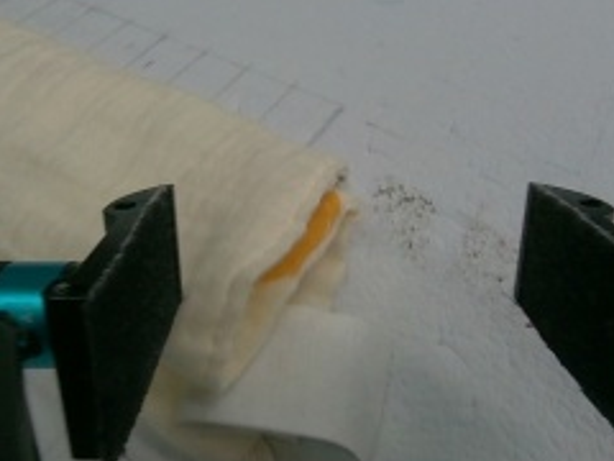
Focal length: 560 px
Q1. How far do you reckon pixel (507,57) is from the white tag seen at (300,388)?
(A) 3 inches
(B) 6 inches
A1. B

Q2. Work out how far the white tag seen at (300,388) is from the camera's viewpoint.
(A) 7 inches
(B) 5 inches
A2. B

Q3. What's the depth of pixel (3,303) in this frame?
(A) 5 inches
(B) 3 inches
A3. B

Q4. I'd like the distance from the camera to pixel (315,370).
(A) 5 inches
(B) 3 inches
A4. A

Q5. does pixel (507,57) exceed 11 inches in distance from the camera
(A) Yes
(B) No
A5. B

Q6. distance from camera to pixel (569,98)?
(A) 2 inches
(B) 4 inches
(C) 7 inches
(D) 1 inch
A6. C

